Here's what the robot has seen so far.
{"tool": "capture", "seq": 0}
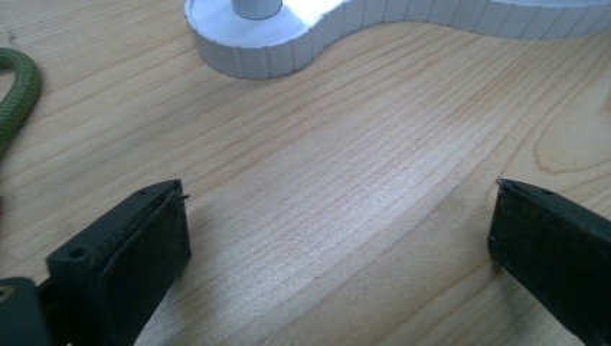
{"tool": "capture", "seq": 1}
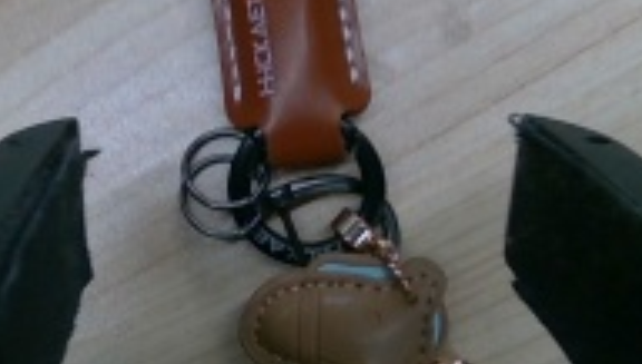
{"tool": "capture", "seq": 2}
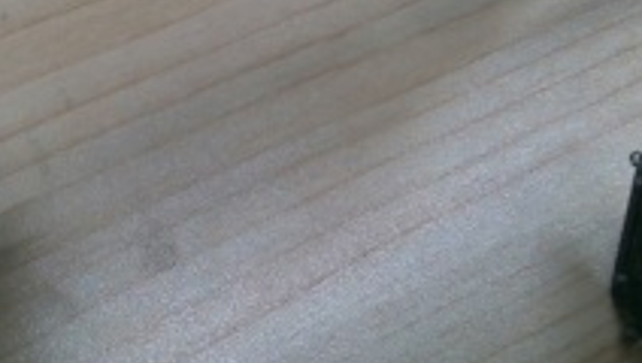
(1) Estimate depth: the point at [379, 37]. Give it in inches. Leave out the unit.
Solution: 4.6
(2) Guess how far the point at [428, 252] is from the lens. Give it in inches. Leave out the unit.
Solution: 4.0
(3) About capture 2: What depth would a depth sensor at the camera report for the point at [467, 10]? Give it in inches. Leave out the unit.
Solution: 4.8
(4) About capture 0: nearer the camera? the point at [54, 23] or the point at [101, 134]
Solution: point at [101, 134]
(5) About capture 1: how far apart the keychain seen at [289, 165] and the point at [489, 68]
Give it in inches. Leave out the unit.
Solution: 1.7
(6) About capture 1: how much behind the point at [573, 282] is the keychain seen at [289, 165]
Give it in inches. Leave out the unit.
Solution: 1.4
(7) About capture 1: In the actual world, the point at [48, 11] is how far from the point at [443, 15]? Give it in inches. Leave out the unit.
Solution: 2.9
